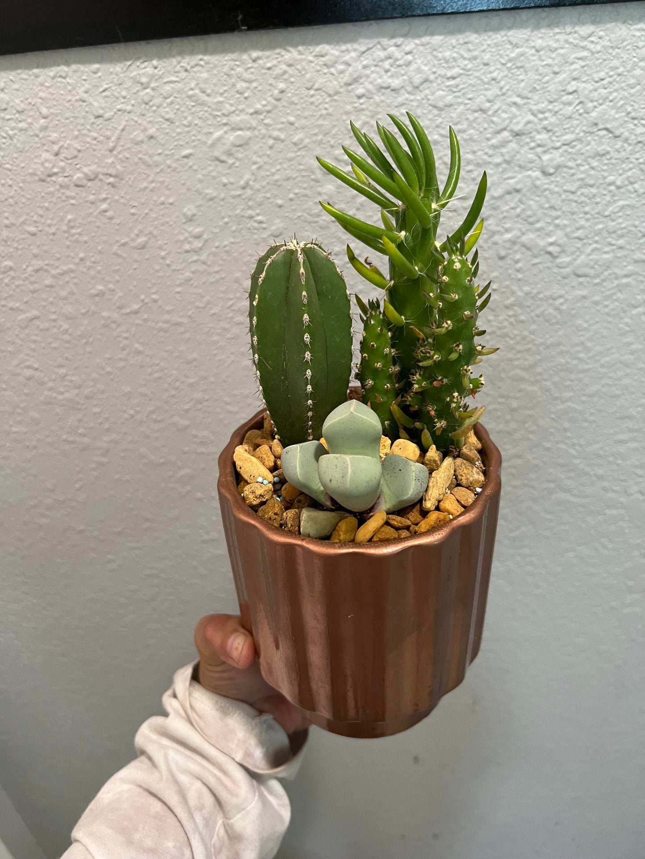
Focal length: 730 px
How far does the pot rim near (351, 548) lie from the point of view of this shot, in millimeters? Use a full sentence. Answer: The z-distance from the camera to the pot rim near (351, 548) is 301 mm.
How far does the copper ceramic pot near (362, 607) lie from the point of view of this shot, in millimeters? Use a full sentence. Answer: The z-distance from the camera to the copper ceramic pot near (362, 607) is 314 mm.
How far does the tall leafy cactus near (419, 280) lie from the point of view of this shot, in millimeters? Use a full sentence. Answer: The z-distance from the camera to the tall leafy cactus near (419, 280) is 321 mm.
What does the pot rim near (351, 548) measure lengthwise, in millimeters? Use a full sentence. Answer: End to end, the pot rim near (351, 548) spans about 119 mm.
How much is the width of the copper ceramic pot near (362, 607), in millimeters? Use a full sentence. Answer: A grasp on the copper ceramic pot near (362, 607) requires a jaw opening of about 113 mm.
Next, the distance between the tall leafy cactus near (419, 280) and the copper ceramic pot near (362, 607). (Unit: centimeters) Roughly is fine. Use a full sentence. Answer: distance from the tall leafy cactus near (419, 280) to the copper ceramic pot near (362, 607) is roughly 15 cm
